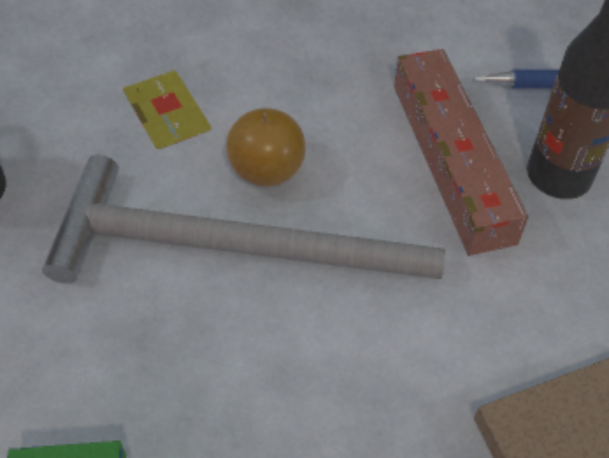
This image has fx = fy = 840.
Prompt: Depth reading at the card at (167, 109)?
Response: 0.777 m.

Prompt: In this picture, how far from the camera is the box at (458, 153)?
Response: 0.696 m.

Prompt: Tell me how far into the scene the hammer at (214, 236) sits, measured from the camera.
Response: 0.670 m.

